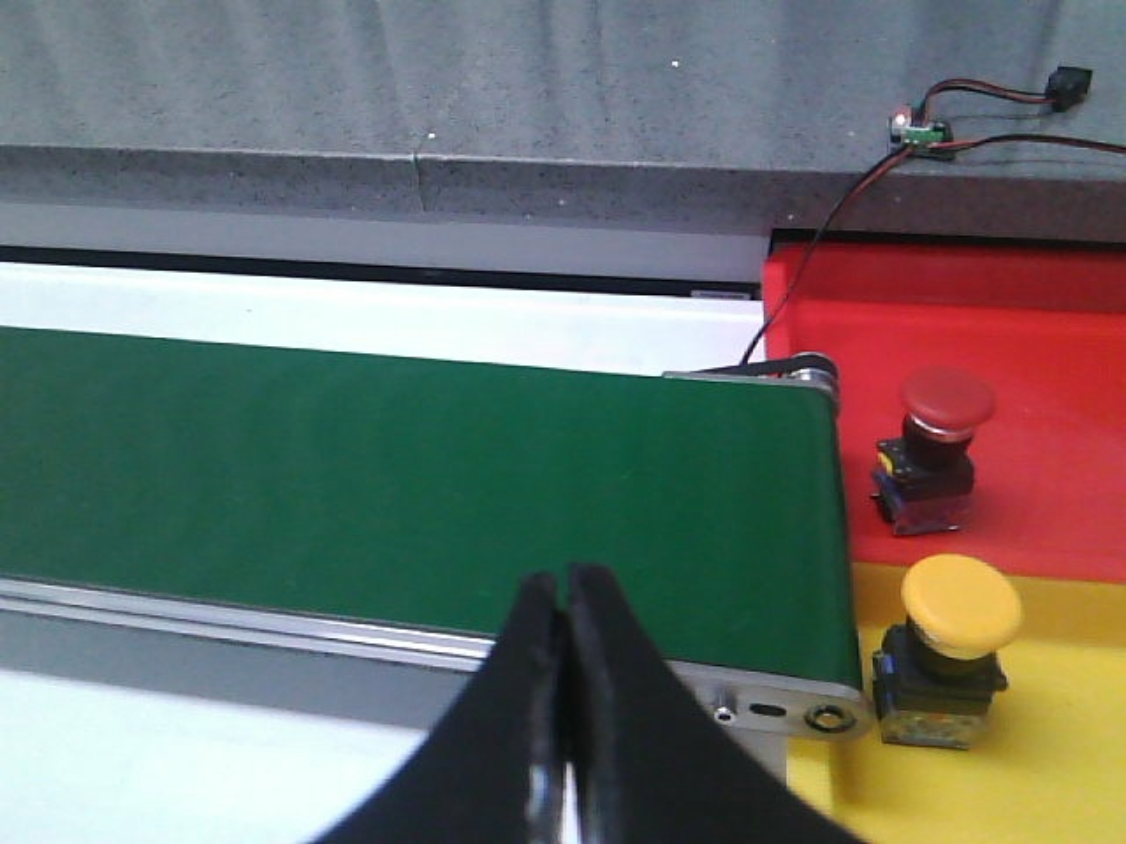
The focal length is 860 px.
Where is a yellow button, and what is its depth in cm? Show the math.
Location: (963, 605)
Edges: (930, 558), (994, 650)
Size in the image = √((994 − 930)² + (650 − 558)²) = 112 px
Real size ≈ 3.6 cm
Depth = focal length × real size ÷ size in the image = 860 × 3.6 ÷ 112 = 27.6 cm
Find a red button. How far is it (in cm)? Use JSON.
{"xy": [947, 400], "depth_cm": 36.8}
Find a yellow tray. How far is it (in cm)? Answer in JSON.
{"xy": [1042, 778], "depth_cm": 32.1}
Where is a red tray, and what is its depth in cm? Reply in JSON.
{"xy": [1023, 317], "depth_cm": 53.1}
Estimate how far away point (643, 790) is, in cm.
6.6
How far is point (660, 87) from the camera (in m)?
0.603
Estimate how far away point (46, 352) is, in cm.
44.1
